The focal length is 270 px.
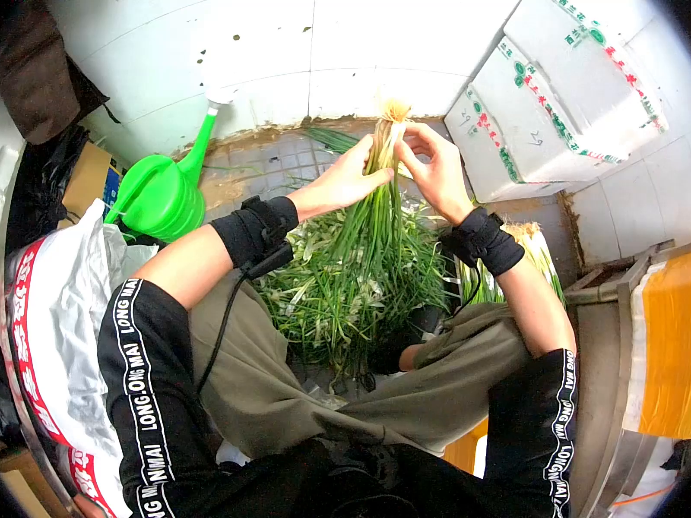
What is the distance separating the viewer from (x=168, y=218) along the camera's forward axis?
1.974ft

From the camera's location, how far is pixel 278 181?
2.872ft

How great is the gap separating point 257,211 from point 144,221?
53.5 cm

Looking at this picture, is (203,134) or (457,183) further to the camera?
(203,134)

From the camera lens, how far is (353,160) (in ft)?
1.075

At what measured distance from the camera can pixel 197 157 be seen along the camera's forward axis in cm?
64.1

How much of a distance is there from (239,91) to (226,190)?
1.149 ft

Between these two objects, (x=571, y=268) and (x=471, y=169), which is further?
(x=571, y=268)

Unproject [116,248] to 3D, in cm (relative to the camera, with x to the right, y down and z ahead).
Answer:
(-51.2, -2.3, 42.7)

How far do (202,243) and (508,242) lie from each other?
1.152 ft

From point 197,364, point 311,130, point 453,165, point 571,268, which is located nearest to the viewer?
point 197,364

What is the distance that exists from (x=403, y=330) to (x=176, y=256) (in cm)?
69.2

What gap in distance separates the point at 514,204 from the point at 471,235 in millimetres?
992

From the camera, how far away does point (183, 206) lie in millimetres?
644

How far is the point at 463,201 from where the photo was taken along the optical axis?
0.308 metres

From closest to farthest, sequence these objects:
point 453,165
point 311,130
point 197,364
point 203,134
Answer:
point 197,364
point 453,165
point 203,134
point 311,130

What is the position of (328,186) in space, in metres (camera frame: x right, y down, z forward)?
(-0.021, -0.090, 0.316)

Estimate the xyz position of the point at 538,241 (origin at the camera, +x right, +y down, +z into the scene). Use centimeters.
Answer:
(60.8, -5.6, 66.8)

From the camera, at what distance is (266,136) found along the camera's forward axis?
87.3 centimetres

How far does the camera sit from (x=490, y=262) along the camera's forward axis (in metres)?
0.303

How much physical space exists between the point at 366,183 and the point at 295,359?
60.9 centimetres

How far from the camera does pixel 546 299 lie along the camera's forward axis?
0.837 ft

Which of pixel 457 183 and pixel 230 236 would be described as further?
pixel 457 183
